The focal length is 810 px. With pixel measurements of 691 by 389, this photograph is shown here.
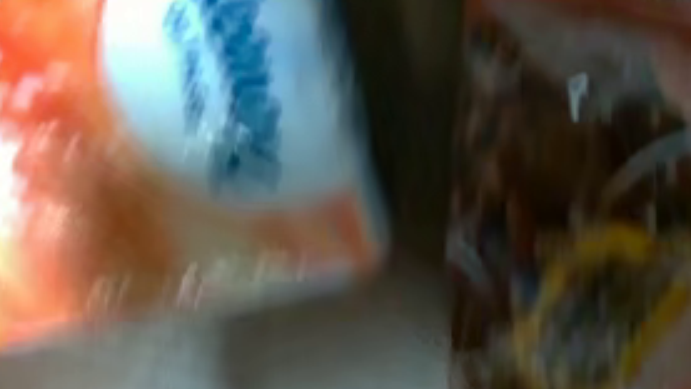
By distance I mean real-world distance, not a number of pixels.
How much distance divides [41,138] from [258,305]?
0.043 meters

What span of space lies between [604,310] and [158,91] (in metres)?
0.060

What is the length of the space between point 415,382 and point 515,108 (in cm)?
4.8

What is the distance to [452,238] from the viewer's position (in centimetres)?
10.8

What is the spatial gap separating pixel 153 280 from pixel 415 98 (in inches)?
1.85

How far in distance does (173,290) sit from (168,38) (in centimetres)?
2.9

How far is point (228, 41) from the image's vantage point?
97 millimetres

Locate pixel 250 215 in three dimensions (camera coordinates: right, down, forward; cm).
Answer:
(-1.1, 0.3, 9.8)

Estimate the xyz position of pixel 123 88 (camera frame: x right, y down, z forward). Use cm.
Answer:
(-2.5, -1.2, 9.8)

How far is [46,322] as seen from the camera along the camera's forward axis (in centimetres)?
10.4

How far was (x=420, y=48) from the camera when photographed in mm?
122

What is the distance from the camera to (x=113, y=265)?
101 millimetres

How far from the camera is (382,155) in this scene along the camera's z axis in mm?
124

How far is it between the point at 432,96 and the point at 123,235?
49 mm

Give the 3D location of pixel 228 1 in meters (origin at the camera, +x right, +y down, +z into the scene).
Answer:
(-0.013, -0.022, 0.097)

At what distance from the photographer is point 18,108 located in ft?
0.327

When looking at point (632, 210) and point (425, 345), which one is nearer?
point (632, 210)

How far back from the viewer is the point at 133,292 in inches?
3.98

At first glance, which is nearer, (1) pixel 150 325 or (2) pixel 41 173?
(2) pixel 41 173

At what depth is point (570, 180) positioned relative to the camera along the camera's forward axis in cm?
10.1

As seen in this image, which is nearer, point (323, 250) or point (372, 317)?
point (323, 250)
